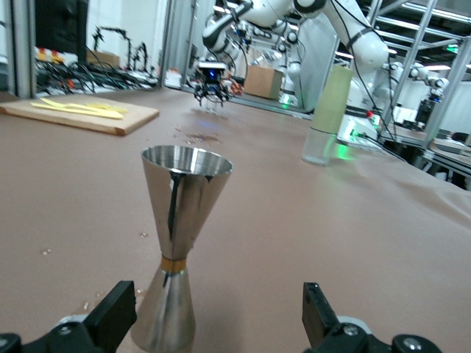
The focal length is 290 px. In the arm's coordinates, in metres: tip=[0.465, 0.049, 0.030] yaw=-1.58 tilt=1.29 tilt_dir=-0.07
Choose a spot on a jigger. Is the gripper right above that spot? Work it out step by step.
Jigger: pixel (174, 246)
Where the gripper would land: (208, 343)
Offset right in the image ≈ -0.028 m
Offset up in the image ≈ 0.000 m
Image right, in the arm's axes = (cos(yaw), sin(yaw)) = (cos(-1.58), sin(-1.58)) = (-0.009, -1.000)
Image up, in the arm's axes = (-sin(yaw), cos(yaw)) = (1.000, -0.009)
Move = offset right · image right + offset up · image up = -0.028 · (-0.009, -1.000) + 0.000 · (1.000, -0.009) = (0.000, 0.028) m
Target = tip + move = (0.465, 0.049) + (0.000, 0.028) = (0.465, 0.077) m
Length of the move = √(0.000² + 0.028²) = 0.028 m
Lined up (within 0.02 m)? 0.028 ≥ 0.02, so no
